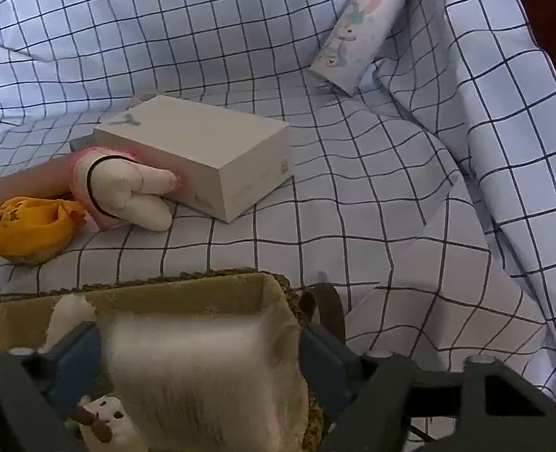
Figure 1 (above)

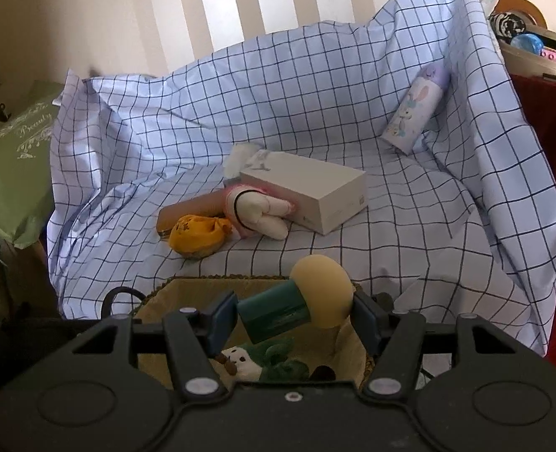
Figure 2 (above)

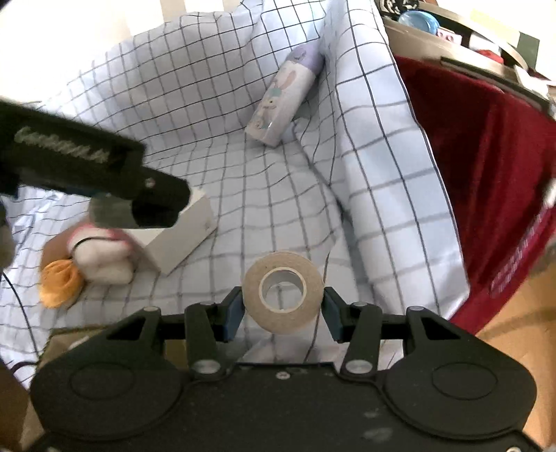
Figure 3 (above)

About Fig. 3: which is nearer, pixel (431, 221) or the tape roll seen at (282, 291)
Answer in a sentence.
Checking pixel (431, 221) against the tape roll seen at (282, 291), the one with less depth is pixel (431, 221).
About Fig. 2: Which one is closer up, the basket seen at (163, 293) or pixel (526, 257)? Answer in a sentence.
Between the basket seen at (163, 293) and pixel (526, 257), the one more in the foreground is pixel (526, 257).
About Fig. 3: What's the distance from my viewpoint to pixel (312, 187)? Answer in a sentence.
Seen from the camera, pixel (312, 187) lies at a depth of 31.3 cm.
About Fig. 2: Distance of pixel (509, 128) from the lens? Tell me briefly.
The z-distance from the camera to pixel (509, 128) is 27.5 cm.
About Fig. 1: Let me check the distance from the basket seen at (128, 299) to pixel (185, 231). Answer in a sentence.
Measured in 3D, the distance from the basket seen at (128, 299) to pixel (185, 231) is 7.3 cm.
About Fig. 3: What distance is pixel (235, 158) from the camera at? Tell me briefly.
In camera coordinates, pixel (235, 158) has a depth of 42.4 cm.
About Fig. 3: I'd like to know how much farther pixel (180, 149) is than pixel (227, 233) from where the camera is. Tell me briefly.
The extra depth of pixel (180, 149) over pixel (227, 233) is 18.8 cm.
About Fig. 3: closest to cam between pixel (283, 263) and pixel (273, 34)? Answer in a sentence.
Between pixel (273, 34) and pixel (283, 263), the nearer to the camera turns out to be pixel (283, 263).
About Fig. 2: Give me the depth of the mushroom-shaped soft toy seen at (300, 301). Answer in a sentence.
The distance between the camera and the mushroom-shaped soft toy seen at (300, 301) comes out to 12.2 cm.
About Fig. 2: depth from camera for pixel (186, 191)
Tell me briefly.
Pixel (186, 191) has a depth from the camera of 59.8 cm.
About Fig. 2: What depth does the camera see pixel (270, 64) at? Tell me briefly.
Pixel (270, 64) has a depth from the camera of 59.2 cm.
